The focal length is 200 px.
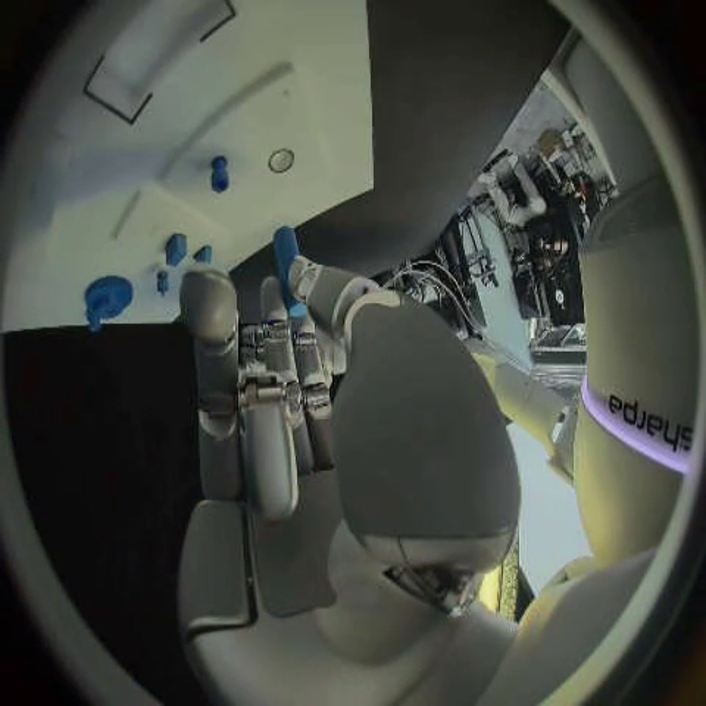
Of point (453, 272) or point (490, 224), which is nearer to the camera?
point (453, 272)

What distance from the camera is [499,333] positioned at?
7.004ft

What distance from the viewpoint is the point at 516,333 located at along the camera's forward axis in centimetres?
211.7

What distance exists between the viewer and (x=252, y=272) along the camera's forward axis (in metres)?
0.30

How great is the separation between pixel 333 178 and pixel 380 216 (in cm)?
14.6

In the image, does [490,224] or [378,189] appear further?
[490,224]

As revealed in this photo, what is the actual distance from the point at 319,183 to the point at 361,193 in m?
0.07

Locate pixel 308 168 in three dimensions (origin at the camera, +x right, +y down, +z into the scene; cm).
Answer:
(-3.9, -13.9, 15.5)

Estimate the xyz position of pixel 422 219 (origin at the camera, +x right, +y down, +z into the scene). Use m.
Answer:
(0.156, -0.223, 0.368)

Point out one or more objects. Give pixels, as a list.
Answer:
- blue peg (287, 255)

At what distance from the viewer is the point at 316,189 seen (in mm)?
188

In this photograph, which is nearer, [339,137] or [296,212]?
[339,137]

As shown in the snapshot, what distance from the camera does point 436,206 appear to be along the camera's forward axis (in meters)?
0.33

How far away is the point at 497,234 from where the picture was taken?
2.04 meters

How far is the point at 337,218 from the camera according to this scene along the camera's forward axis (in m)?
0.26

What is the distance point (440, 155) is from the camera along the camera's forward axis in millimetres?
193

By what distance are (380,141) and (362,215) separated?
5.01 inches

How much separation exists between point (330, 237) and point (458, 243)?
18.18 inches
